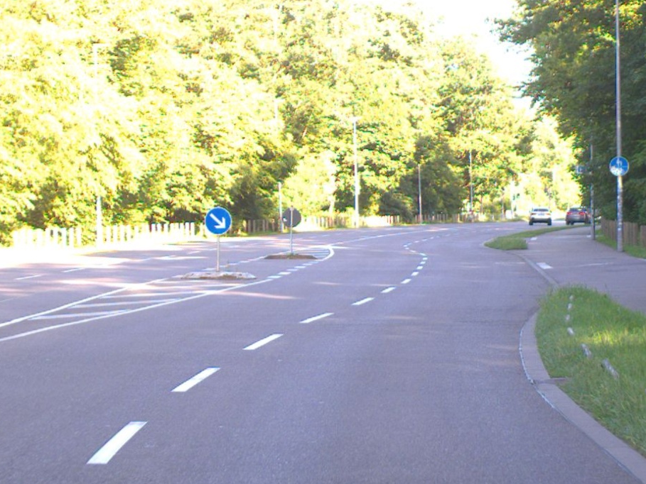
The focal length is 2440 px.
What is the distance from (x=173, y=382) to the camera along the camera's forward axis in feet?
71.1

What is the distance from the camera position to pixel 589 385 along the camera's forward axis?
20.6m

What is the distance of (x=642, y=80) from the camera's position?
252 ft

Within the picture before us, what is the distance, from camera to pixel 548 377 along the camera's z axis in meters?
22.2

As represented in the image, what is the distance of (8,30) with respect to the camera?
244 feet

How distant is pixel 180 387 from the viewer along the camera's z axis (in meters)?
20.8

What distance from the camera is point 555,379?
868 inches
